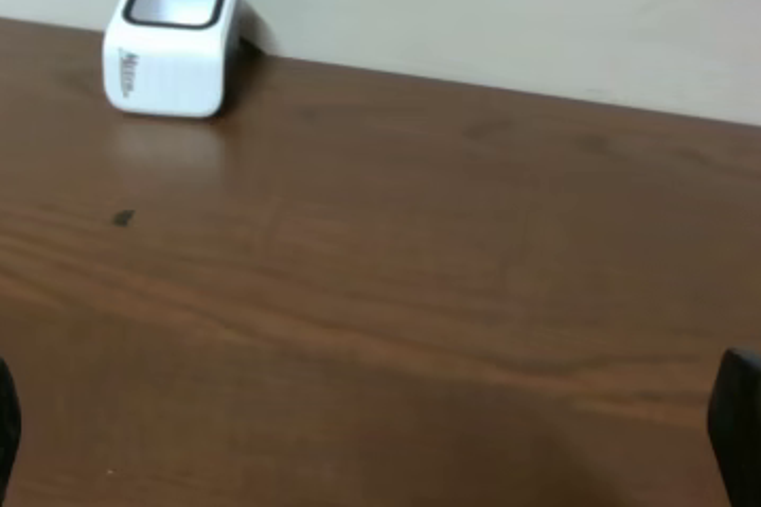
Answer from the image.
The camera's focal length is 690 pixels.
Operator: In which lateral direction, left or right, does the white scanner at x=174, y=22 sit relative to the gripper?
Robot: To line up with the white scanner at x=174, y=22, the gripper must shift left.
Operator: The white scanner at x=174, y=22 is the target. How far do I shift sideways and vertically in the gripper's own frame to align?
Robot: To center the white scanner at x=174, y=22 on the tool axis, the gripper moves 133 mm to the left and 42 mm down.
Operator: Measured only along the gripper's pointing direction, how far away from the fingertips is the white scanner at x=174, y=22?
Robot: Moving straight along its axis, the tool tip reaches the level of the white scanner at x=174, y=22 after 424 mm.
